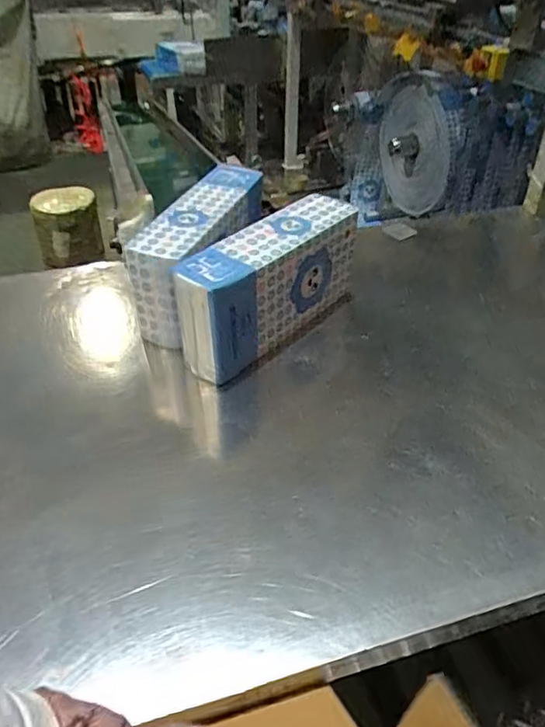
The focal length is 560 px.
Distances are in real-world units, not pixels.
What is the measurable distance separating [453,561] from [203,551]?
0.263 metres

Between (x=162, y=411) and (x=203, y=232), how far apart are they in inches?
12.20

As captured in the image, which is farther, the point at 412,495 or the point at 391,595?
the point at 412,495

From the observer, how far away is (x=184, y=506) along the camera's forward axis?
65.1 cm

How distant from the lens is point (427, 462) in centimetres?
69.7

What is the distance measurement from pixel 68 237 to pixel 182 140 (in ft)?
2.190

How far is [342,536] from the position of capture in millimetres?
617

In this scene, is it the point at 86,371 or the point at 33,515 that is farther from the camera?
the point at 86,371

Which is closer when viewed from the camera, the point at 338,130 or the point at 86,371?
the point at 86,371

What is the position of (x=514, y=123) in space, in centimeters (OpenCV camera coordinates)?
(70.1, -69.4, 163.4)

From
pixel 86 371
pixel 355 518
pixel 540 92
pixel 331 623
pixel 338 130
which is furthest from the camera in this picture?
pixel 338 130

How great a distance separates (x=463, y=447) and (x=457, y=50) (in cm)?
141.7

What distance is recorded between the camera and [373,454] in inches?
27.91

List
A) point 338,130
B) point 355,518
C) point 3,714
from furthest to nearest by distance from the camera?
1. point 338,130
2. point 355,518
3. point 3,714

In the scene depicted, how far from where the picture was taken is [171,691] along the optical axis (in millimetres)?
488

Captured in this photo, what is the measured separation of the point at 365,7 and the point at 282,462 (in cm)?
201.6

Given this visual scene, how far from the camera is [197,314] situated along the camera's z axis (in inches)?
29.78

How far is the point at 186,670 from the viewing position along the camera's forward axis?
503 millimetres

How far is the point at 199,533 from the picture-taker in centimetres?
61.7

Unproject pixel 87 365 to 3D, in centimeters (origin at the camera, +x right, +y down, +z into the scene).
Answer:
(-31.8, 0.3, 96.7)

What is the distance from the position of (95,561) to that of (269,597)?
0.609 ft

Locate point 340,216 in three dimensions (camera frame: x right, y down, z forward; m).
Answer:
(0.105, -0.228, 0.873)

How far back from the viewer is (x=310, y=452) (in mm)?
710
